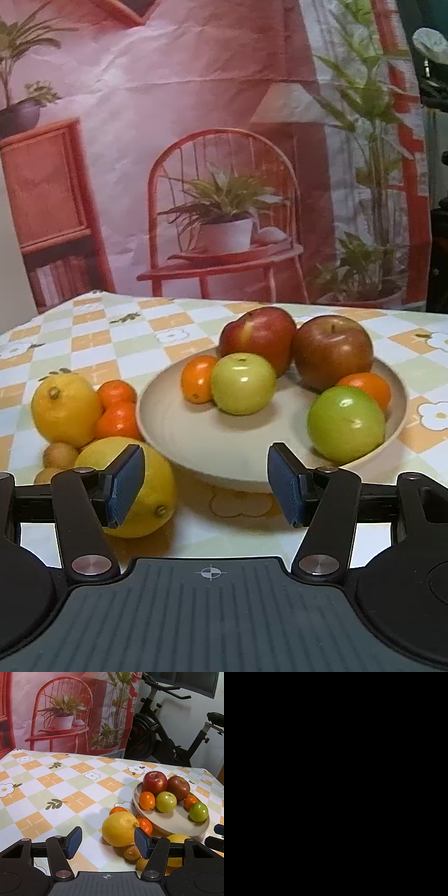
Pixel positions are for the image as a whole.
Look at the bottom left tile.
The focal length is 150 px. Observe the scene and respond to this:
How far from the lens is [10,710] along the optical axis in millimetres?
538

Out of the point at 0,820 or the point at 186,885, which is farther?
the point at 0,820

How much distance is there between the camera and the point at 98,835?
238mm

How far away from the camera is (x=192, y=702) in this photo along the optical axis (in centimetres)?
126.0

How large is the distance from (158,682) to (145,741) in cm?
87.8

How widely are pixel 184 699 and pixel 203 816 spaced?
1481 millimetres

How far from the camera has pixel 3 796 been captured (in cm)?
26.6

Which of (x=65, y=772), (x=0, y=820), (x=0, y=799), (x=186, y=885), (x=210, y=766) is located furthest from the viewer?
(x=210, y=766)

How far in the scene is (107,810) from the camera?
0.965ft

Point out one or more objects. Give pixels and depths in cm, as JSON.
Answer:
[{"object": "counter", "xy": [30, 799], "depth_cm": 27.8}]

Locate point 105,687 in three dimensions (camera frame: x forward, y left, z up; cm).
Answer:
(93.1, 4.5, 71.8)

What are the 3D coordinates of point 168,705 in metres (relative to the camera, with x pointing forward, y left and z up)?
(1.483, -0.665, 0.923)

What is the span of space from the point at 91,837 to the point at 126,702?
4.190 feet

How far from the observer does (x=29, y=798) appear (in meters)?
0.28

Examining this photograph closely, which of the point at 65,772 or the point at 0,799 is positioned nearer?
the point at 0,799

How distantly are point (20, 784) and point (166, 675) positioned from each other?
6.574ft

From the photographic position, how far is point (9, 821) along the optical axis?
21.8 centimetres

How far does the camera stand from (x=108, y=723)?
1175 millimetres
